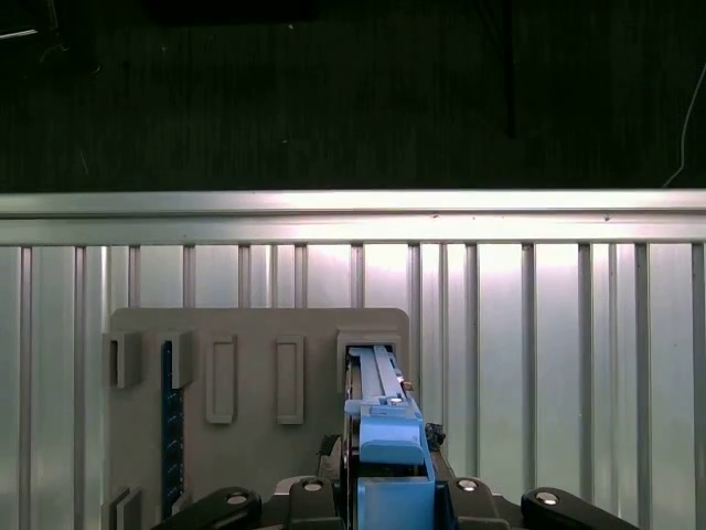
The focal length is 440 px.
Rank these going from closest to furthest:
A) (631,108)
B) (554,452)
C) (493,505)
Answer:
(493,505) → (554,452) → (631,108)

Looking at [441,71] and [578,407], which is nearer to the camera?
[578,407]

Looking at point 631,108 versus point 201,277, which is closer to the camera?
point 201,277

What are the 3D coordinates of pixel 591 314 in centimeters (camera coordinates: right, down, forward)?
(16.7, 3.1, 30.3)

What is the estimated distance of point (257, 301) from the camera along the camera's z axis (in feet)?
1.000

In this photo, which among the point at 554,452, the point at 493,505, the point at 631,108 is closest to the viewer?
the point at 493,505

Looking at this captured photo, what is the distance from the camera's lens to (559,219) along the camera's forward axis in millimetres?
304

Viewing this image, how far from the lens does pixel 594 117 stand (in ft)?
3.662

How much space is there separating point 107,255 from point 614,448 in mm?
382

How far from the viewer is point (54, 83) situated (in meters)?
1.137

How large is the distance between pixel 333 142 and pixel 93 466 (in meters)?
0.951

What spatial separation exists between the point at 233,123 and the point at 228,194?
91.3 centimetres

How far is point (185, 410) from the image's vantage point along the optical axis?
0.974 ft

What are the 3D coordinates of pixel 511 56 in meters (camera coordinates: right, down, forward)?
(0.387, -0.521, 1.058)

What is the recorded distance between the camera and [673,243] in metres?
0.302

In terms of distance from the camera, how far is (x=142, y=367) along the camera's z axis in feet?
0.970

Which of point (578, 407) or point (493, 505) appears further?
point (578, 407)

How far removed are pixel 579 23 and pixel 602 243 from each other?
1.108 metres

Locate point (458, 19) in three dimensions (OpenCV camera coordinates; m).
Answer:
(0.273, -0.649, 1.121)

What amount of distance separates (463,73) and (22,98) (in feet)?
3.804

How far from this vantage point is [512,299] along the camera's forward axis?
11.96 inches

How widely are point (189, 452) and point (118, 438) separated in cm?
5.1

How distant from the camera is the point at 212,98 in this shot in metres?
1.130
